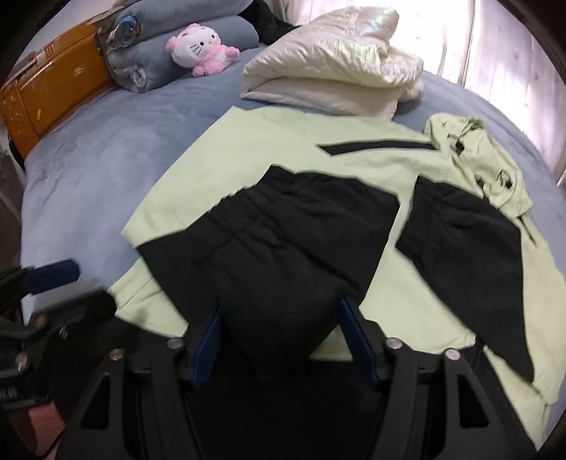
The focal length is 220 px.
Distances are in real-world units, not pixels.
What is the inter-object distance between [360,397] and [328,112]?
1.145 ft

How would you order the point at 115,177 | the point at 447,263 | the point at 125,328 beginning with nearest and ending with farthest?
the point at 125,328, the point at 447,263, the point at 115,177

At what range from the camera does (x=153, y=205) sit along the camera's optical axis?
0.152m

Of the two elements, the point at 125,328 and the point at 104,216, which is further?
the point at 104,216

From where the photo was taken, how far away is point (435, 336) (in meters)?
0.118

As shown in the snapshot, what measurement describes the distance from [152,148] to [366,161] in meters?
0.290

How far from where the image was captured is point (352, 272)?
125 millimetres

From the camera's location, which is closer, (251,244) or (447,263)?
(251,244)

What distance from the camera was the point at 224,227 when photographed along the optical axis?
136 millimetres

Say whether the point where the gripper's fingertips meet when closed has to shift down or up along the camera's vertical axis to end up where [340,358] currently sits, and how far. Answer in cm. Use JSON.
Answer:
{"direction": "down", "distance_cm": 3.2}

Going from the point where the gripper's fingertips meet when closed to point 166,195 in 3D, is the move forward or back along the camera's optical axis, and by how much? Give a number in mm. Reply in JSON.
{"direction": "forward", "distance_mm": 27}

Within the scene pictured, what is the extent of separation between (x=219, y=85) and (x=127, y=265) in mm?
455

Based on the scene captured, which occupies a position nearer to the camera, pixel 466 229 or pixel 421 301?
pixel 421 301

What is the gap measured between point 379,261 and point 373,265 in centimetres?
1.7

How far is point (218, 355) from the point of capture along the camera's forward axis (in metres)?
0.111

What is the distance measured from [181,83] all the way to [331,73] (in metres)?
0.480

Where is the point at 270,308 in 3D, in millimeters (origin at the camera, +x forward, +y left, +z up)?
(110, 7, -34)

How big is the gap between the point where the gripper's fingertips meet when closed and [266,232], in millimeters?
45

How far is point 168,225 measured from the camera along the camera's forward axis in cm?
14.4

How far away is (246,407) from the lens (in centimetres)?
9.6

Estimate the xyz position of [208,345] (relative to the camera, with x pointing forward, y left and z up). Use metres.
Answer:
(0.081, 0.032, -0.044)

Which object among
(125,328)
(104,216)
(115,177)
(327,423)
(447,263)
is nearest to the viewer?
(327,423)

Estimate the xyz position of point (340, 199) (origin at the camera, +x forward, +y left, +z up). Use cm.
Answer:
(15.3, -4.2, 3.2)

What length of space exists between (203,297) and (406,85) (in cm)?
40.2

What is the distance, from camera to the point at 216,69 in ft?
1.492

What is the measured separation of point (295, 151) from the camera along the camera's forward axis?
21.1 cm

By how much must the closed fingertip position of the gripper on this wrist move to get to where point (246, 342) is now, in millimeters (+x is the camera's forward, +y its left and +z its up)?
(-21, 22, -17)
